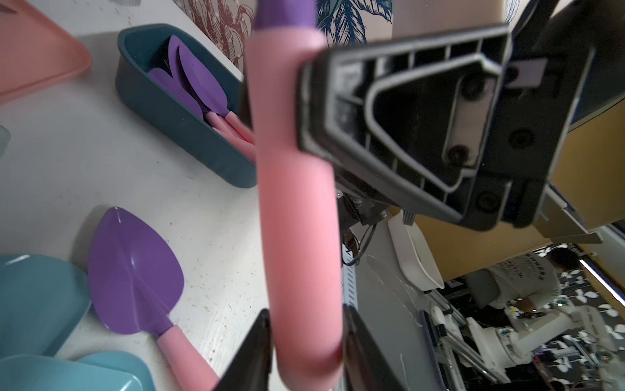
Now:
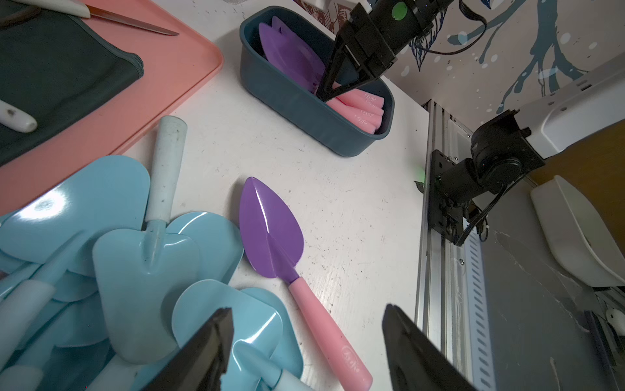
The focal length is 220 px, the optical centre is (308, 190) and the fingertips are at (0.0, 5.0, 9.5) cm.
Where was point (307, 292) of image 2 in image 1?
[182, 342]
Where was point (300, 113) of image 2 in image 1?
[191, 139]
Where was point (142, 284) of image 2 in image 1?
out of view
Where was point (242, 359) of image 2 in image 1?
out of view
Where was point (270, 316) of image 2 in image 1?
[124, 384]
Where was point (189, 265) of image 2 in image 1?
out of view
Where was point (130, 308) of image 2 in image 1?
out of view
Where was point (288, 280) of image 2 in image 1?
[157, 332]
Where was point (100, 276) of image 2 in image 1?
out of view
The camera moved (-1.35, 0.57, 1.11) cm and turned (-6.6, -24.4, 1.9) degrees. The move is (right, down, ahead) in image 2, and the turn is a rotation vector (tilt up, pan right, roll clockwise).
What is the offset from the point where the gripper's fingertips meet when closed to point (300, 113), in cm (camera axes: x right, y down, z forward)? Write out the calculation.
Same point in image 1: (191, 139)
Lens distortion: small
With the camera's turn undone = (191, 139) rotated by (6.6, 24.4, -1.9) degrees = (291, 121)
Parallax in x = 291 − 300 = -9 px, too small to triangulate
Depth by eye ≈ 31.0 cm
Right of the camera ≈ -1.1 cm
Down from the camera ≈ -10.2 cm
From the fingertips = (right, down, depth) − fingertips = (-1.1, -10.2, 31.0) − (0.0, 5.0, 9.5) = (-1.1, -15.2, 21.5) cm
Between the fingers? no
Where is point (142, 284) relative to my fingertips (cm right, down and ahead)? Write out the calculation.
Same point in image 1: out of view, so can't triangulate
Depth by eye ≈ 15.7 cm
Right of the camera ≈ -11.9 cm
Down from the camera ≈ 6.3 cm
From the fingertips = (right, down, depth) − fingertips = (-11.9, 6.3, 15.7) − (0.0, 5.0, 9.5) = (-11.9, 1.3, 6.2) cm
Between the fingers? no
